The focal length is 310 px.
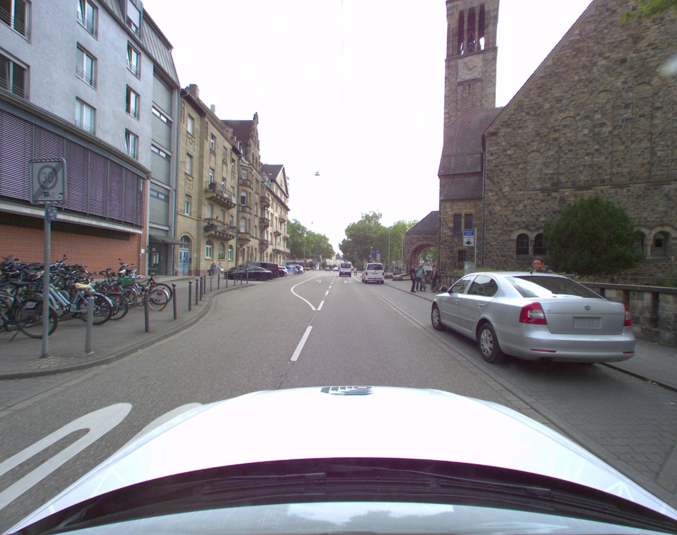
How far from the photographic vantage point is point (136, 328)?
695 cm

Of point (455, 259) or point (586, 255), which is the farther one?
point (455, 259)

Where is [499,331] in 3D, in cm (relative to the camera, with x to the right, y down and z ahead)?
(241, 95, 465)

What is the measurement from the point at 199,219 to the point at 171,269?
636 centimetres

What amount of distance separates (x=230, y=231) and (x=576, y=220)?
34.4 meters

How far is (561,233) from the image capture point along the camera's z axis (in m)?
19.3

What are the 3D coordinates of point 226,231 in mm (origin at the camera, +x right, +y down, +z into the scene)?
(-12148, -3802, 33934)

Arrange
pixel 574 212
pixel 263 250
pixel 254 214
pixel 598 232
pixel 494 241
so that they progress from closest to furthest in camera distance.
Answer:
pixel 598 232, pixel 574 212, pixel 494 241, pixel 254 214, pixel 263 250

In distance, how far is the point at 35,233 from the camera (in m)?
14.2

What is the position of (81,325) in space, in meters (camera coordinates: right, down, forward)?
(-5.69, 1.25, 6.96)

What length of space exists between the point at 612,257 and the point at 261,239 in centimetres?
4691

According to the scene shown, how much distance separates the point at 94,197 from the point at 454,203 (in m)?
23.1

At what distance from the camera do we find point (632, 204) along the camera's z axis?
18.0 meters

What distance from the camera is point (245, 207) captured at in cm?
4237

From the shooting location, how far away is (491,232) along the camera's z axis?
2109 centimetres

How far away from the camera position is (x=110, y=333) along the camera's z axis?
6.39 m

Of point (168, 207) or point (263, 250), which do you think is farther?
point (263, 250)

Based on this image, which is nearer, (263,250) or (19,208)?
(19,208)

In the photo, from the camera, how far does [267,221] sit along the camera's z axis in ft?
177

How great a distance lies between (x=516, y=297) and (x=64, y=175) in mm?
6899

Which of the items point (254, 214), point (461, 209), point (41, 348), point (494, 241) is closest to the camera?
point (41, 348)

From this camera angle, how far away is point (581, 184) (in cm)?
1900

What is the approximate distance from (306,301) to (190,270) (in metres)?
19.9
